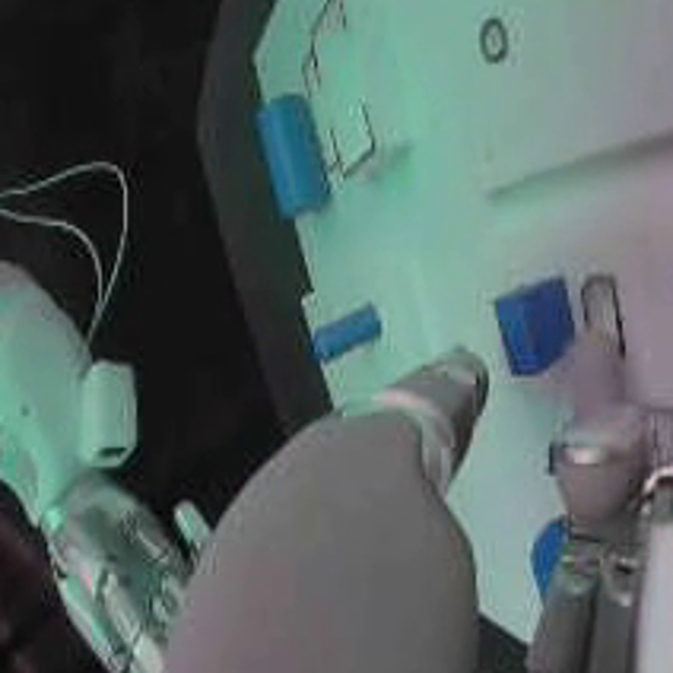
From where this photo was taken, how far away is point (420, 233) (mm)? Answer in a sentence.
Point (420, 233) has a depth from the camera of 201 millimeters.
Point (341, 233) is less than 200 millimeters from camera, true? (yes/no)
no
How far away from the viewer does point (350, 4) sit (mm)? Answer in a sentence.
The depth at point (350, 4) is 183 millimeters.
